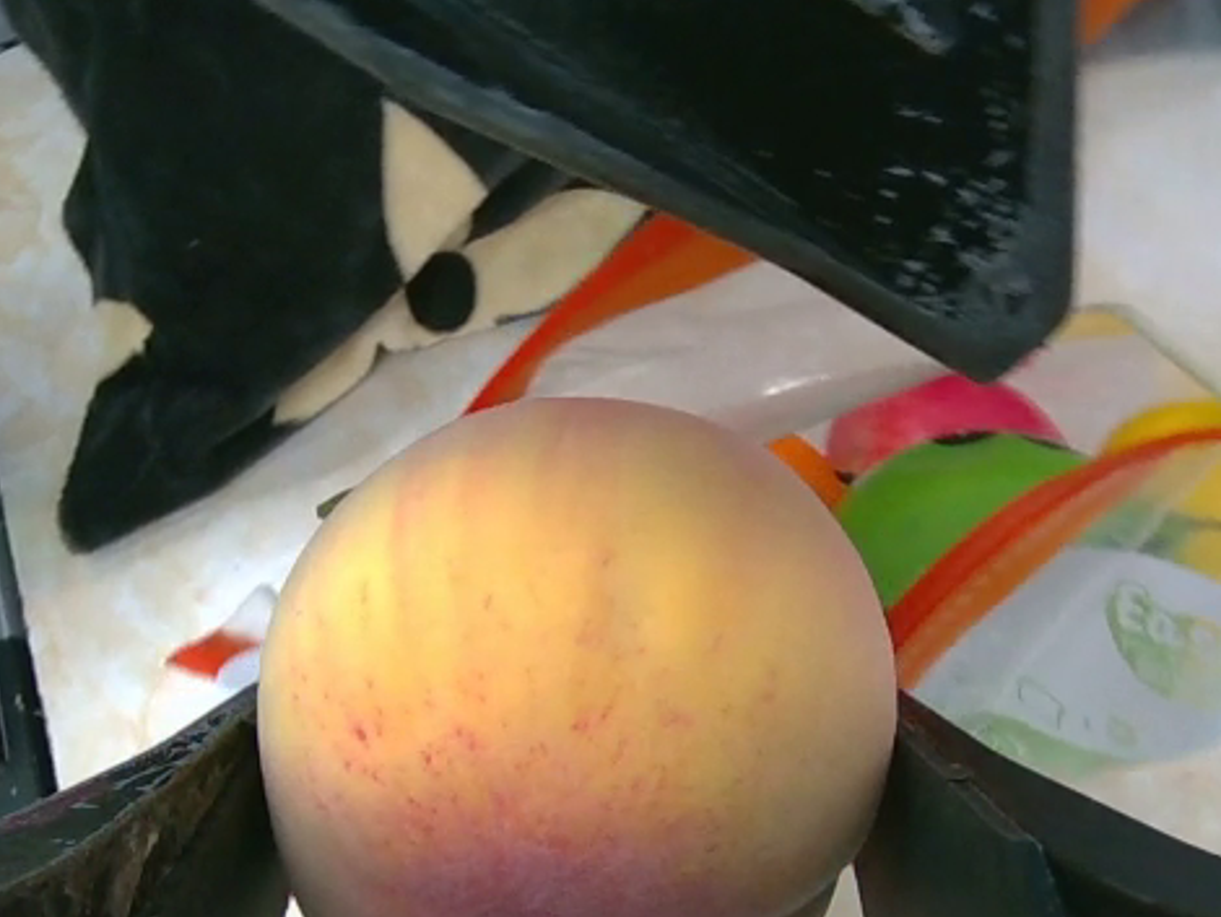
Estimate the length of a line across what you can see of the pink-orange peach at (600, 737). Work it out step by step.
True size ~ 6.7 cm
Edge pixels: (261, 737), (892, 737)
Apparent size = 892 - 261 = 631 px
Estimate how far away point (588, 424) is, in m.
0.109
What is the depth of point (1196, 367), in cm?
37.1
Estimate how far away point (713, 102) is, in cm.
8.6
